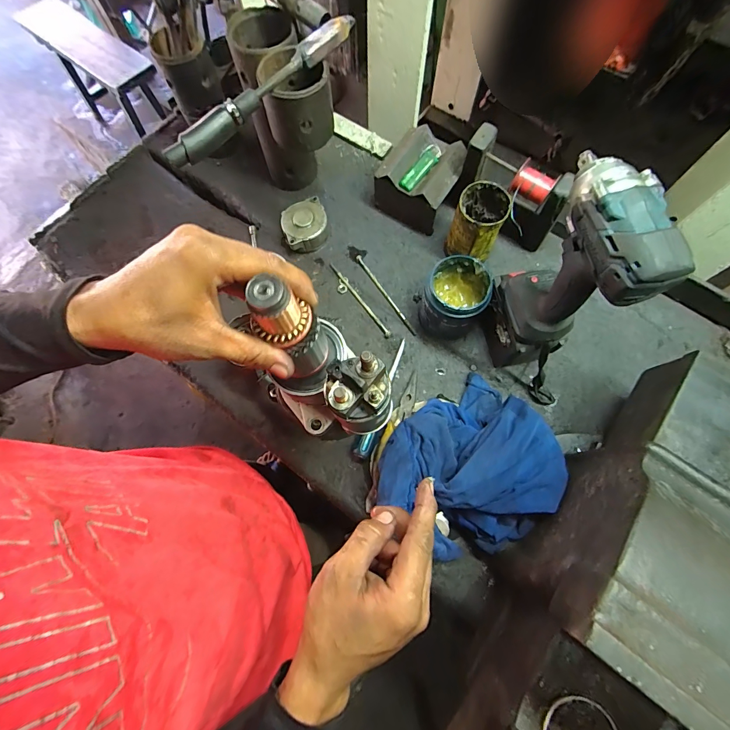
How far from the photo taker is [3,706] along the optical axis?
5.61 inches

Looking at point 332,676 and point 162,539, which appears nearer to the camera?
point 332,676

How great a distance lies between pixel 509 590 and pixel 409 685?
3.180 ft

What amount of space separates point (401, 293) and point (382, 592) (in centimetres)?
45.2

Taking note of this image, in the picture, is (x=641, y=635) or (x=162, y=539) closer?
(x=641, y=635)

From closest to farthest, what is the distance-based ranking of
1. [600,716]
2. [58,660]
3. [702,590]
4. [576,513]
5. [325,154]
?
[58,660], [702,590], [600,716], [576,513], [325,154]

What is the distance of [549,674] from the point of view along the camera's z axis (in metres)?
0.304

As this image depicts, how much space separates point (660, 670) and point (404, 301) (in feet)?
1.613

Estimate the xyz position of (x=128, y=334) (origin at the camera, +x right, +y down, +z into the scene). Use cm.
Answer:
(-15.0, -1.9, 22.4)

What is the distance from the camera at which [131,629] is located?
0.207 meters

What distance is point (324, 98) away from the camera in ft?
1.464

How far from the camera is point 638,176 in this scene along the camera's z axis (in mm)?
297

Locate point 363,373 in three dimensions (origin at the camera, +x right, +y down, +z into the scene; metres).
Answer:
(-0.001, 0.007, 0.277)

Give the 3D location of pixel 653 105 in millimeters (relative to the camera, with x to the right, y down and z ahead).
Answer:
(1445, -1297, 1765)

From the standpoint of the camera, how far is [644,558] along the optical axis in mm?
241

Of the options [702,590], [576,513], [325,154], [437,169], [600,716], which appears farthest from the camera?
[325,154]

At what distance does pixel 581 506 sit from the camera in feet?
1.220

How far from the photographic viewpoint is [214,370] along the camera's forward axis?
561 mm

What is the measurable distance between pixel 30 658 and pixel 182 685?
12.8 centimetres

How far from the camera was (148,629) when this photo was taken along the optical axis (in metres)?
0.218

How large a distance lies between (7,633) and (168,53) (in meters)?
0.710

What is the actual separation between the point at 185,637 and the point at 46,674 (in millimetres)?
100

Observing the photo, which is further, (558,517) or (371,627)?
(558,517)
